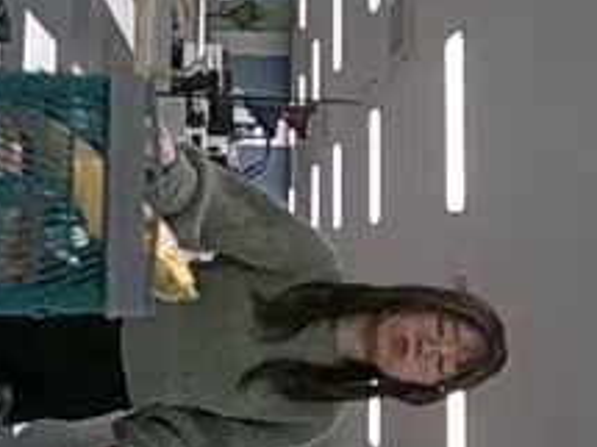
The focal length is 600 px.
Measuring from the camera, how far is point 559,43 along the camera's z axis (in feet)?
10.108

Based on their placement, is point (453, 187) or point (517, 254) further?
point (453, 187)

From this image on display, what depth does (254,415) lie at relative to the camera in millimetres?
1111

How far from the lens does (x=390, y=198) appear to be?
20.659ft

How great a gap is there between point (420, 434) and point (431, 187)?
2055 mm

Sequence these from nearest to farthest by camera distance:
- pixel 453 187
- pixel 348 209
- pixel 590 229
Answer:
pixel 590 229
pixel 453 187
pixel 348 209

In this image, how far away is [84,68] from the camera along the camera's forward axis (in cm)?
427.8

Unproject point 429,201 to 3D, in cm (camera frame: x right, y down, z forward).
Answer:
(103.9, -18.3, 502.2)

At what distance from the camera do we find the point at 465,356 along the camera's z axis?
106.2 cm

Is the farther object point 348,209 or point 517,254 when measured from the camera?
point 348,209

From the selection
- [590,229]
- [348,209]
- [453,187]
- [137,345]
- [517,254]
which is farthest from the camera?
[348,209]

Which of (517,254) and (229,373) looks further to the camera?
(517,254)

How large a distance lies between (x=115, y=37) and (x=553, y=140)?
3.872 metres

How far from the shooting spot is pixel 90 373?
39.41 inches

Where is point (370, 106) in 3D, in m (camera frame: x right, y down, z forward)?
(0.803, -1.337, 6.991)

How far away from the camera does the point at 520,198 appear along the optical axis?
3.466 metres

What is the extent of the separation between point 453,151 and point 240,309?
3583mm

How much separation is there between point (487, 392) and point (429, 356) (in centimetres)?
305.5

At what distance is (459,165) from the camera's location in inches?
170.68

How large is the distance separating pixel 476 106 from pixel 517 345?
62.31 inches

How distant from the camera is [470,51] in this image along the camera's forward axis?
420.3cm

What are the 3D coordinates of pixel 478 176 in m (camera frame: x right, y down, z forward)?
(1.152, -0.308, 4.034)

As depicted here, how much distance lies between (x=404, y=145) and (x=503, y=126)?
2.105m
